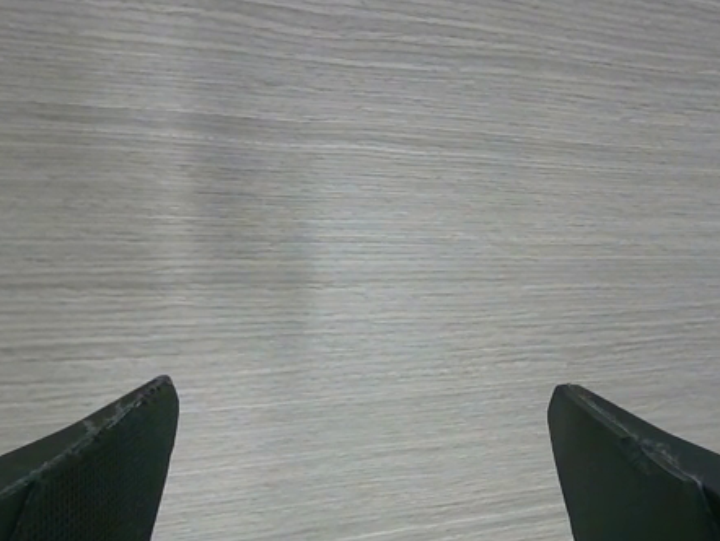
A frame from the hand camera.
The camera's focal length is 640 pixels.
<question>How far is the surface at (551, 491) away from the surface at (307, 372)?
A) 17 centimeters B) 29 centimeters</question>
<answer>A</answer>
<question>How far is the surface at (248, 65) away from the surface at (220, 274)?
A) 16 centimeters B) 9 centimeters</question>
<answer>B</answer>
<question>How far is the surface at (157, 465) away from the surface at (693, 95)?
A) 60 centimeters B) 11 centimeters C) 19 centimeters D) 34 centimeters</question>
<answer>D</answer>
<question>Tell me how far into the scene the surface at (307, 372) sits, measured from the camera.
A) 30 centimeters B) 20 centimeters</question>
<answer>A</answer>
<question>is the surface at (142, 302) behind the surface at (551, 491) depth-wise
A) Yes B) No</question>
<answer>B</answer>
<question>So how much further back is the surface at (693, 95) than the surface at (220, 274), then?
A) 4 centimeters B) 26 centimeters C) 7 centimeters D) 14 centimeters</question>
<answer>C</answer>
